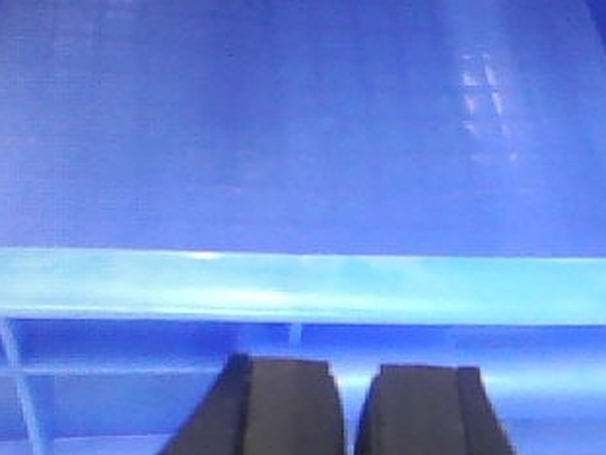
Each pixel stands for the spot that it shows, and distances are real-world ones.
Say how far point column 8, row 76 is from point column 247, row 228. Around 135 mm
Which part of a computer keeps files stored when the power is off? The storage drive
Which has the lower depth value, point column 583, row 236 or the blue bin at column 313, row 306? The blue bin at column 313, row 306
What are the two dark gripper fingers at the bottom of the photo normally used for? Gripping and holding objects
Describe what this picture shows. Two dark gripper fingers point towards a blue, plastic-looking surface with a lighter blue band running across it and ribs below the band.
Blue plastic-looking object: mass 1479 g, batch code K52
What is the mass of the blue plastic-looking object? Its mass is 1479 g.
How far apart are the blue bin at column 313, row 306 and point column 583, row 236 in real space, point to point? Around 257 mm
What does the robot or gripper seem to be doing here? Approaching a blue plastic-looking object
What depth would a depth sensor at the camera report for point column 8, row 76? Around 435 mm
